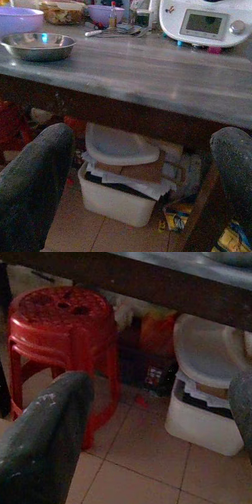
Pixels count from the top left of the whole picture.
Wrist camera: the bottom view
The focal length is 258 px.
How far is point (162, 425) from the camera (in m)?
1.056
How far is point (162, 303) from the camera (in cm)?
44.7
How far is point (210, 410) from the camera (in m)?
0.898
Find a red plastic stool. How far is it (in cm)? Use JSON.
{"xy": [61, 334], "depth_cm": 64.7}
